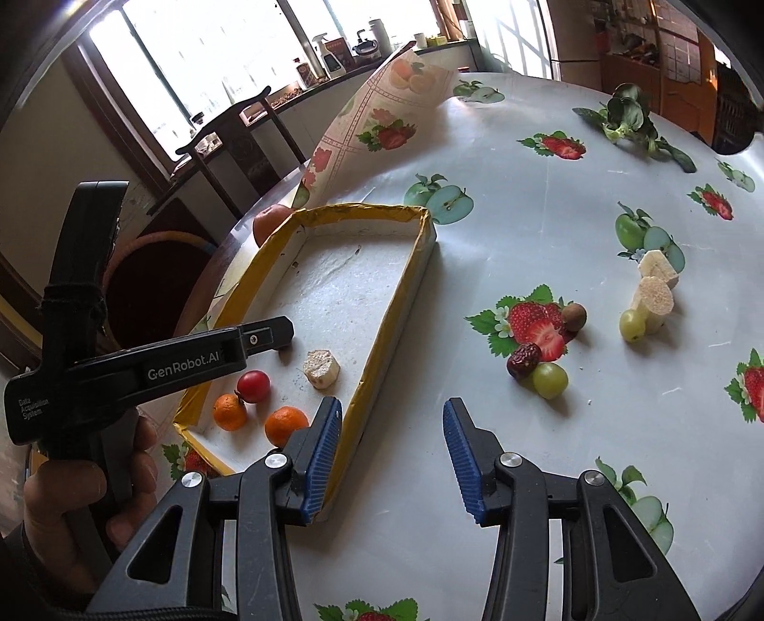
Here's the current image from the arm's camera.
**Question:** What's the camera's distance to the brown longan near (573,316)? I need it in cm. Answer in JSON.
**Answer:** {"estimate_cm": 19.2}

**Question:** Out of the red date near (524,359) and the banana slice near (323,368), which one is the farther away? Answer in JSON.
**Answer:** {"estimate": "banana slice"}

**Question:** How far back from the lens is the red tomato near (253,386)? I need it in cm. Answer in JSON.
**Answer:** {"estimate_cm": 24.4}

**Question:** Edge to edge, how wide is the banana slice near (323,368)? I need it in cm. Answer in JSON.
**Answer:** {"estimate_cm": 2.9}

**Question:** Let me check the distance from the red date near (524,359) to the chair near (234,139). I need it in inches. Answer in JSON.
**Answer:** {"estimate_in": 50.3}

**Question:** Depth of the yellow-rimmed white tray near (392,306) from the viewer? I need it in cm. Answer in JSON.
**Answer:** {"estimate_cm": 21.8}

